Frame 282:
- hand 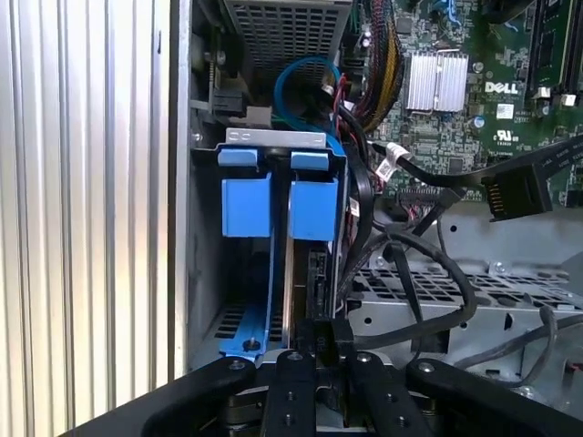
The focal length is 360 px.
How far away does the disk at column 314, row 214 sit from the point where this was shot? Around 16.0 centimetres
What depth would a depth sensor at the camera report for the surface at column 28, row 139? Around 31.0 centimetres
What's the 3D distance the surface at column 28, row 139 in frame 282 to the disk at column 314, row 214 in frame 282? Around 29.0 centimetres
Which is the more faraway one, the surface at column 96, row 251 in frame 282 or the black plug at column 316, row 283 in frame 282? The surface at column 96, row 251 in frame 282
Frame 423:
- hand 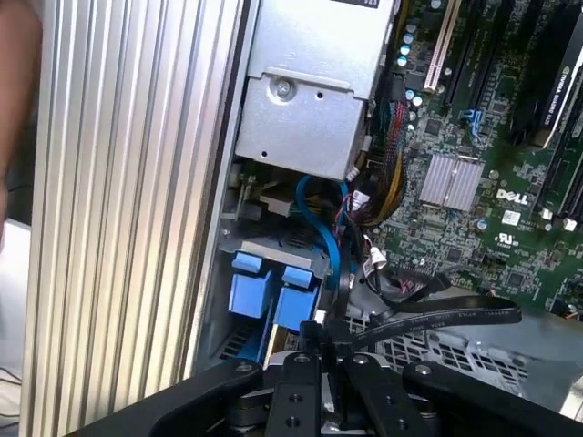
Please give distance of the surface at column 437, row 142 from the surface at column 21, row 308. Around 66.9 centimetres
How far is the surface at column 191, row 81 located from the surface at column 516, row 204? Around 32.9 centimetres
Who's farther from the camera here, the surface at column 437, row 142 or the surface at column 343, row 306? The surface at column 437, row 142
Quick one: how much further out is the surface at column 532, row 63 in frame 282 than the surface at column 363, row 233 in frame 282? Around 7.7 centimetres
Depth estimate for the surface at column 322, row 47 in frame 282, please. Around 18.8 centimetres
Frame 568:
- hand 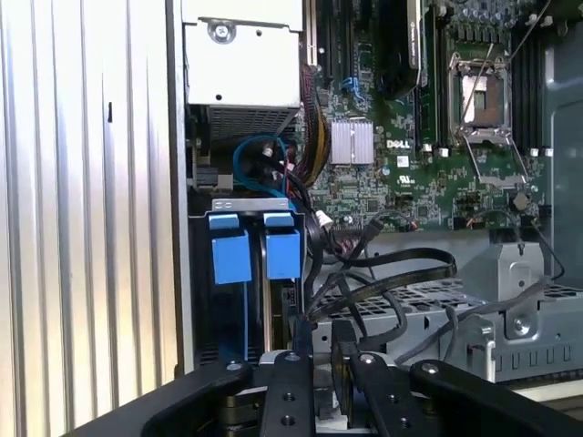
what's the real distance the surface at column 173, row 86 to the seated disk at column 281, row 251 Around 10.6 centimetres
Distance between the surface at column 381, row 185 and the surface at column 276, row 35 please Around 21.0 centimetres
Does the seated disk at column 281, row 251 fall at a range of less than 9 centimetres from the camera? No
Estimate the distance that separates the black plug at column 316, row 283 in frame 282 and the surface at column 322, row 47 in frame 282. Around 12.2 centimetres
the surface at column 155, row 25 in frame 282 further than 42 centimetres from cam No
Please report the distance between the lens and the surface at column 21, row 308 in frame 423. Around 58.6 centimetres
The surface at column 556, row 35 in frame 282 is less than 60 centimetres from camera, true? Yes
